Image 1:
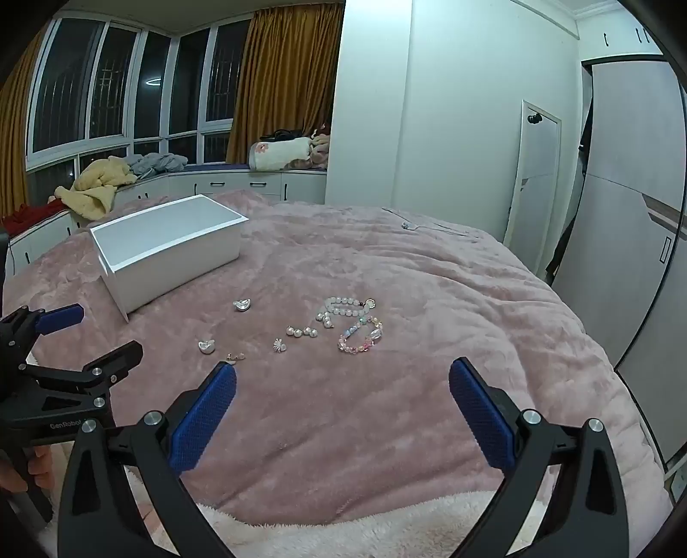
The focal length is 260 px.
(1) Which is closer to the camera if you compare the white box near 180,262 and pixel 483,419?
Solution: pixel 483,419
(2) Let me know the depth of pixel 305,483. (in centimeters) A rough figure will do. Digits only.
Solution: 20
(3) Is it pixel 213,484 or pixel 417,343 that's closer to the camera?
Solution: pixel 213,484
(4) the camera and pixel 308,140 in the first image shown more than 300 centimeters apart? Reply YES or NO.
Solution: NO
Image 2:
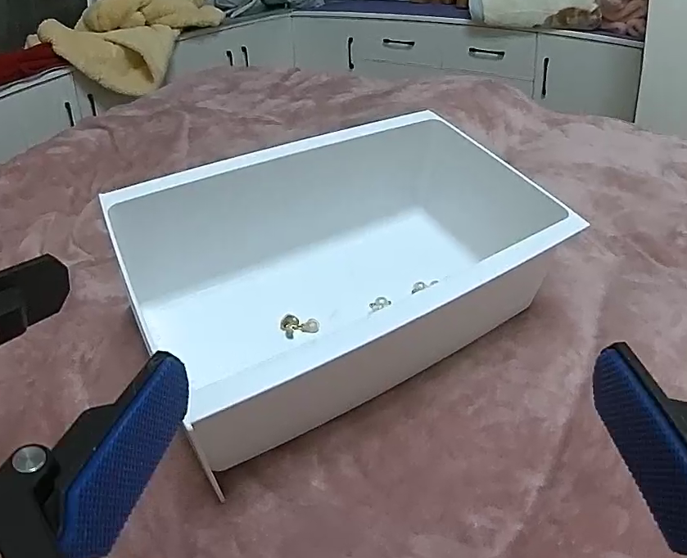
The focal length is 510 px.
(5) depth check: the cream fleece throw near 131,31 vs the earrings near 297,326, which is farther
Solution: cream fleece throw
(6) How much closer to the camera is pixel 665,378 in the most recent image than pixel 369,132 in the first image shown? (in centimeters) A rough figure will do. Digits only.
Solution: 97
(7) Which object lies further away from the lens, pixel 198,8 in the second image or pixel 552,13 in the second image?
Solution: pixel 198,8 in the second image
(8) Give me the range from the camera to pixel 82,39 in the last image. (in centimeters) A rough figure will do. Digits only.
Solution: 127
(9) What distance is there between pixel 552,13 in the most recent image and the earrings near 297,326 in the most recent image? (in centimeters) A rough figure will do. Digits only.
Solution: 148
